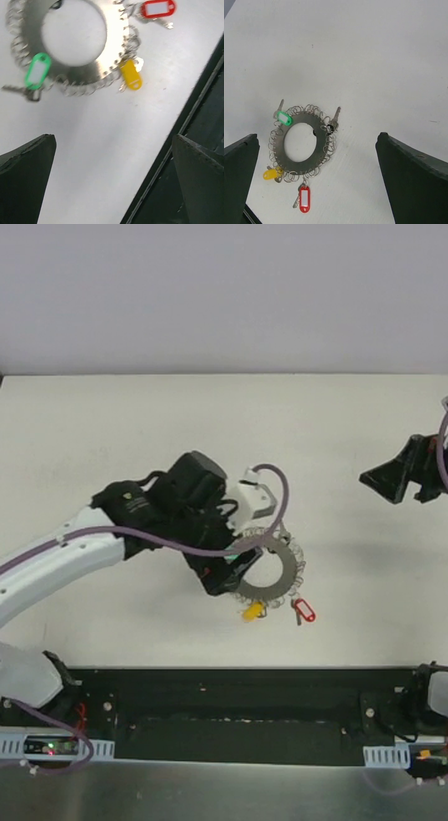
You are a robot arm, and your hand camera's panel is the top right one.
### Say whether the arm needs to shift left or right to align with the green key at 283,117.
Left.

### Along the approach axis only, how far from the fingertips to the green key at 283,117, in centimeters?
21.6 centimeters.

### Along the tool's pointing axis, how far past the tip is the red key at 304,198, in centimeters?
4.3 centimeters.

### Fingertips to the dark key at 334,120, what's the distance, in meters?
0.273 meters.

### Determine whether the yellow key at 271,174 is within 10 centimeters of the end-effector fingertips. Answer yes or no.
No.

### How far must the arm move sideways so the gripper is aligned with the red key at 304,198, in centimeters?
Left: 2.7 centimeters.

